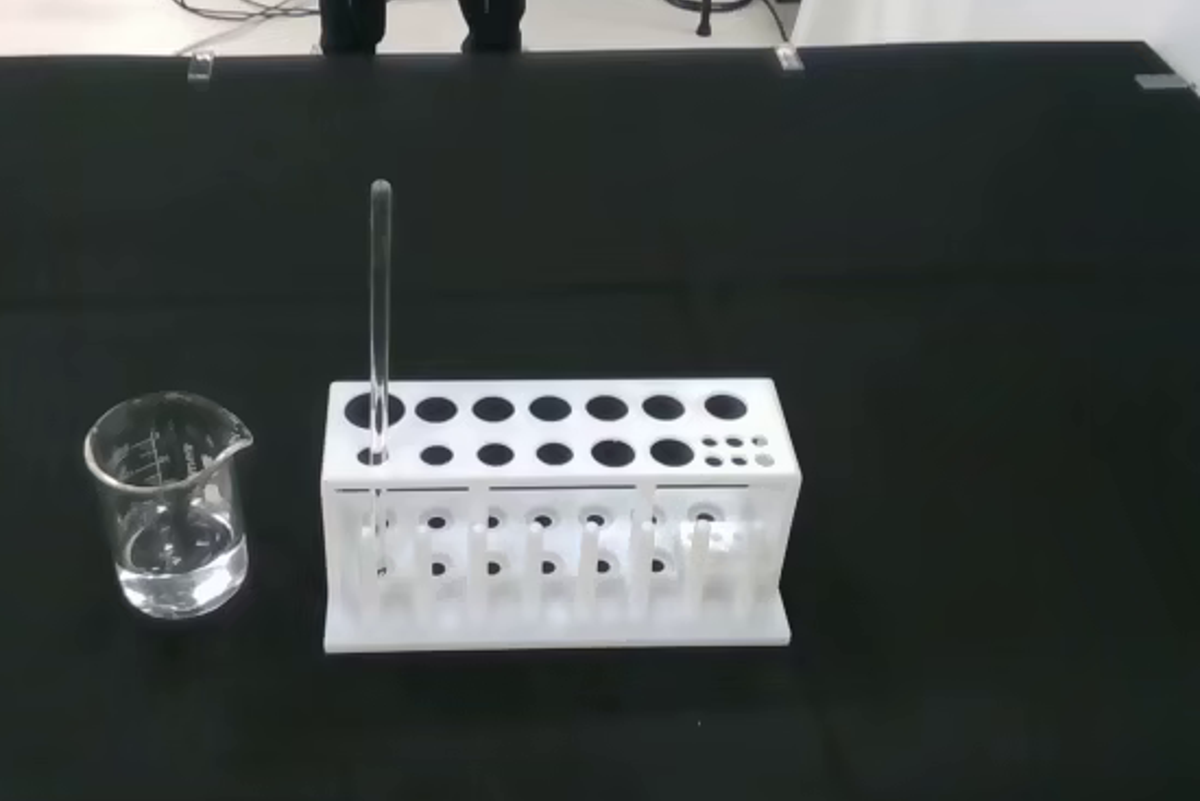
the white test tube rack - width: 13.2 cm
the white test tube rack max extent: 22.7 cm
